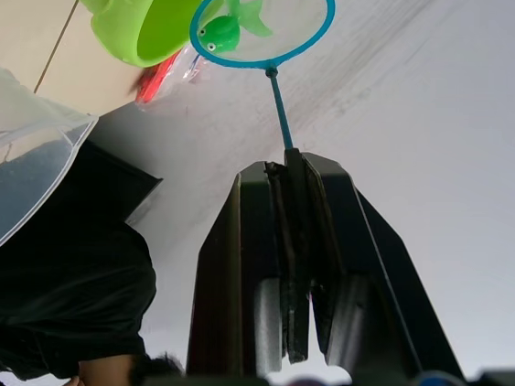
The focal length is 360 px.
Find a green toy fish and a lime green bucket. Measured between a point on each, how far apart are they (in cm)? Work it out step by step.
Green toy fish: pixel (219, 37), depth ≈ 16.9 cm
Lime green bucket: pixel (143, 8), depth ≈ 16.1 cm
Difference across the image ≈ 3.5 cm
Depth difference = 16.9 − 16.1 = 0.8 cm
Straight-line distance = √(difference across the image² + depth difference²) = √(3.5² + 0.8²) = 3.6 cm
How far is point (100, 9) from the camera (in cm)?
16.4
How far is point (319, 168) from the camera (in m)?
0.08
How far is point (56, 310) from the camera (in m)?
0.79
